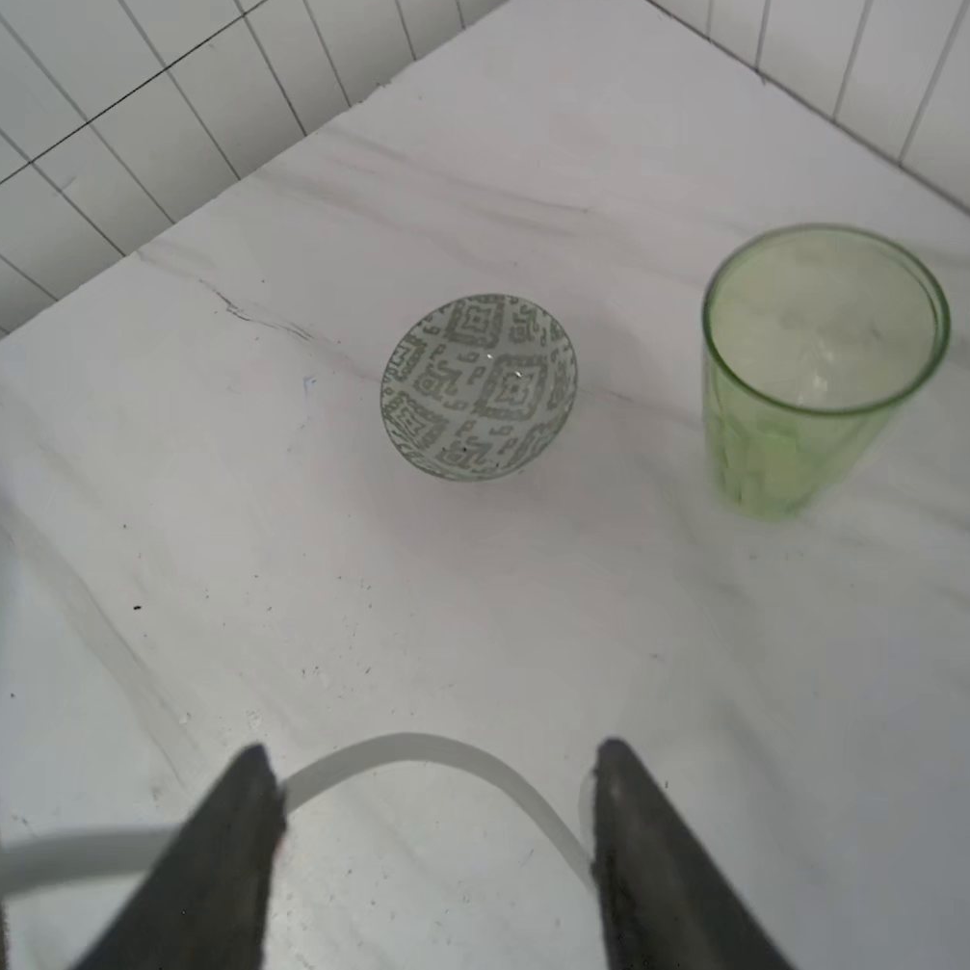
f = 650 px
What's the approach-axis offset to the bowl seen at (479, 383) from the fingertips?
approx. 32.6cm
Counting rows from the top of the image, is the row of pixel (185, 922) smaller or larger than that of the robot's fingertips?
larger
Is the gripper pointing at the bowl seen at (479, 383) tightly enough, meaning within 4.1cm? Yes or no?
no
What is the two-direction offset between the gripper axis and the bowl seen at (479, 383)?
2.7cm to the right, 8.5cm down
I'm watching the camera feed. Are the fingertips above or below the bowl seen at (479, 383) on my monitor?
below
